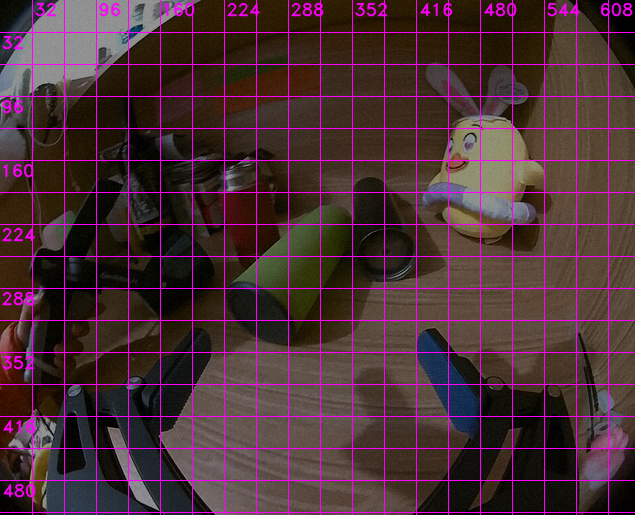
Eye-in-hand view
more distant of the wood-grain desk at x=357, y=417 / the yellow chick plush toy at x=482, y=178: the yellow chick plush toy
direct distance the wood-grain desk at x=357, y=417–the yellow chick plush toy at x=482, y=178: 273 millimetres
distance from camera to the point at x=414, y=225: 348 millimetres
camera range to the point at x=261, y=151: 389 millimetres
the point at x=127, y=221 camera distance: 369 millimetres
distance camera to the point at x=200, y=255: 250 millimetres
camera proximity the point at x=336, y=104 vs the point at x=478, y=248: the point at x=478, y=248
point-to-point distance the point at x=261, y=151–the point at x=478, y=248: 375 millimetres
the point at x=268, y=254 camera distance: 210 millimetres
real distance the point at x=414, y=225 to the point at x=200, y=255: 300 millimetres
